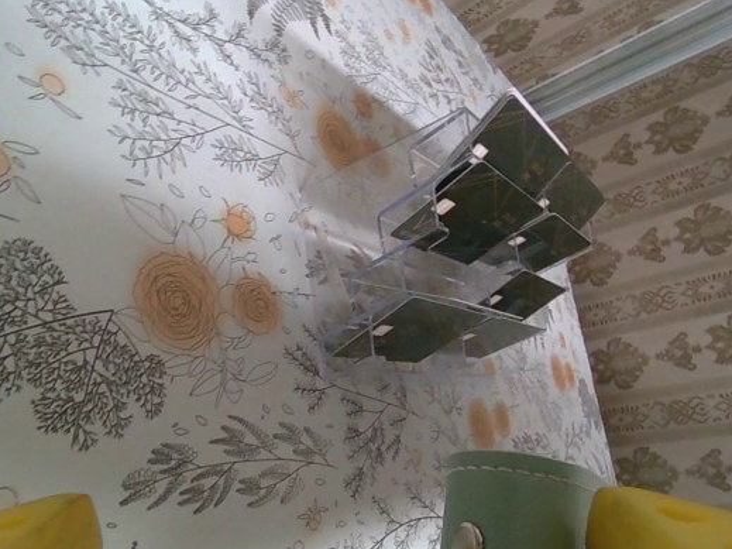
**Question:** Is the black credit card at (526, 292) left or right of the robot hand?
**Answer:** Should be right.

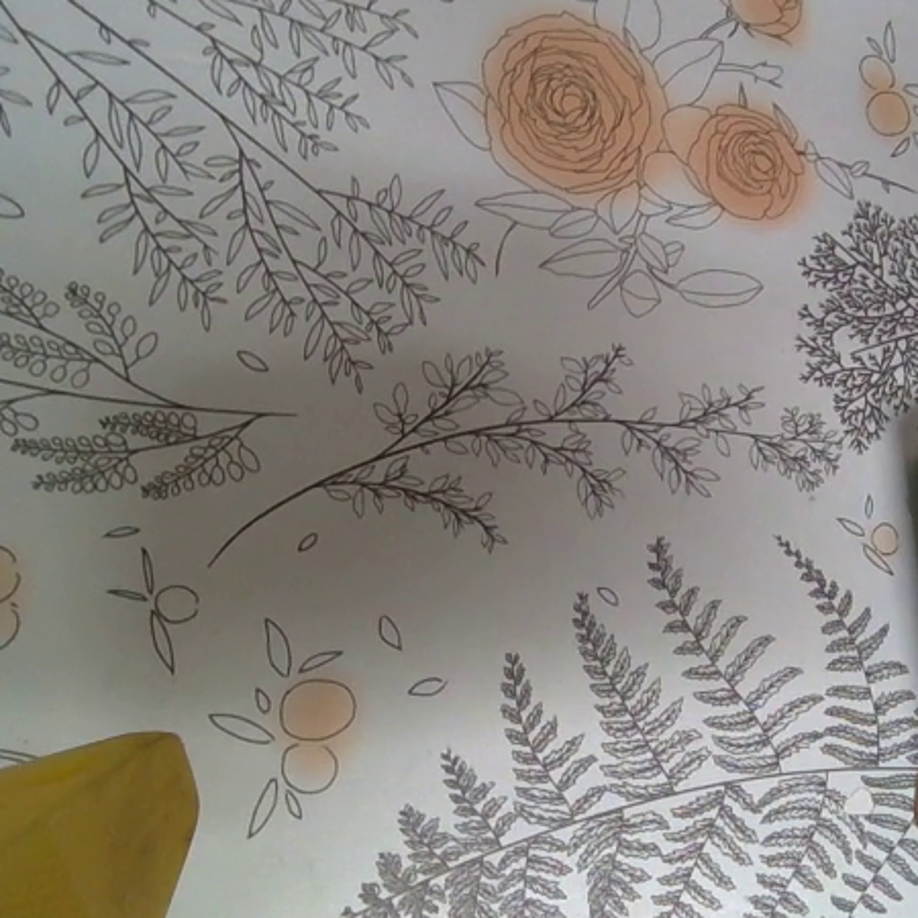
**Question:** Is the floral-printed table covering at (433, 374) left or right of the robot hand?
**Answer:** Should be left.

